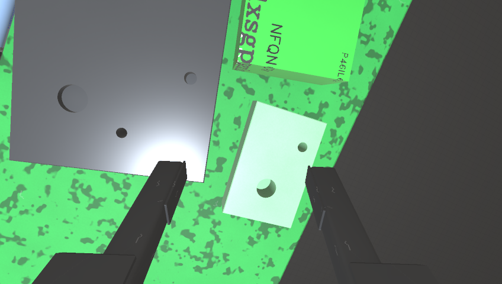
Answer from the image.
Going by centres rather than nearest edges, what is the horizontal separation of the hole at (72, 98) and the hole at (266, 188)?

11.1 cm

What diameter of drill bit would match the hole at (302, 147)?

0.6 cm

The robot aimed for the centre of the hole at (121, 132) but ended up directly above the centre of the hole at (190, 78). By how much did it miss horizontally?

4.2 cm

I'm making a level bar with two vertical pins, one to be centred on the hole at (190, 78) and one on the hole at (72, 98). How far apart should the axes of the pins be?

5.3 cm

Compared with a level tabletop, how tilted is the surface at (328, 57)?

0 degrees

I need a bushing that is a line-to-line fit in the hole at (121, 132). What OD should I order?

0.5 cm

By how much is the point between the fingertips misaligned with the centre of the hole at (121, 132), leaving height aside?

6.0 cm

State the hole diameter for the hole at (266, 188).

1.3 cm

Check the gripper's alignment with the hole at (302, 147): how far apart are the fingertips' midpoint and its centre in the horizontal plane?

4.1 cm

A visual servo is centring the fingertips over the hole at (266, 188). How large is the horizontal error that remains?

3.0 cm

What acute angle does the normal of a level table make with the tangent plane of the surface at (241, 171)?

90 degrees

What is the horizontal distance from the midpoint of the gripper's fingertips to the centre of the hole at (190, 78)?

4.9 cm

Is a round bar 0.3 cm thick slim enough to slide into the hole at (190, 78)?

yes

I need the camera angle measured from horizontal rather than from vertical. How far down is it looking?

77 degrees

